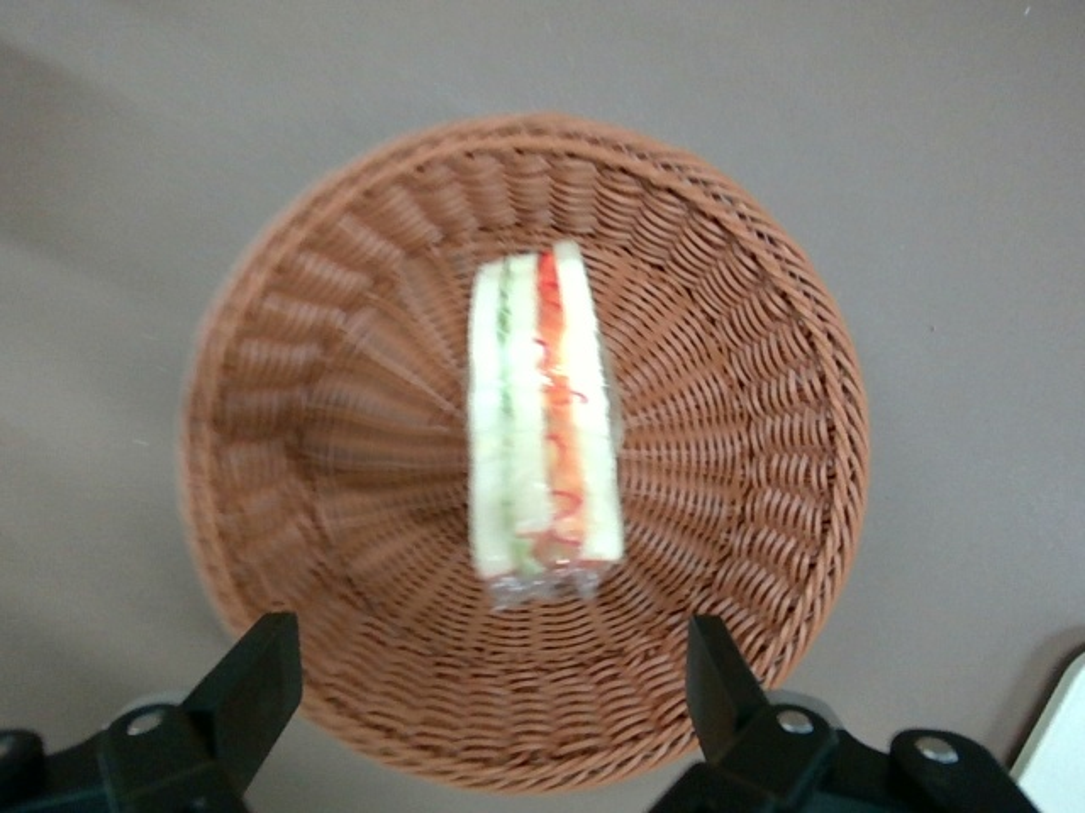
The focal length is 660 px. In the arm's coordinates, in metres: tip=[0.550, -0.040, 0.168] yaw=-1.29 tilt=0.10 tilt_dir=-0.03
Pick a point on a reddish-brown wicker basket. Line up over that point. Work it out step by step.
Reddish-brown wicker basket: pixel (326, 453)
Where the gripper would land: (503, 575)
Gap right in the picture ≈ -0.090 m
Gap up in the picture ≈ 0.024 m
Picture right, in the arm's axes = (cos(yaw), sin(yaw)) = (cos(-1.29), sin(-1.29)) = (0.277, -0.961)
Picture up, in the arm's axes = (-sin(yaw), cos(yaw)) = (0.961, 0.277)
Move = gap right * picture right + gap up * picture up = -0.090 * (0.277, -0.961) + 0.024 * (0.961, 0.277) = (-0.002, 0.093) m
Target = tip + move = (0.550, -0.040) + (-0.002, 0.093) = (0.548, 0.053) m
Length of the move = sqrt((-0.002)^2 + 0.093^2) = 0.093 m
Lined up to begin with (within 0.02 m)? 0.093 >= 0.02, so no
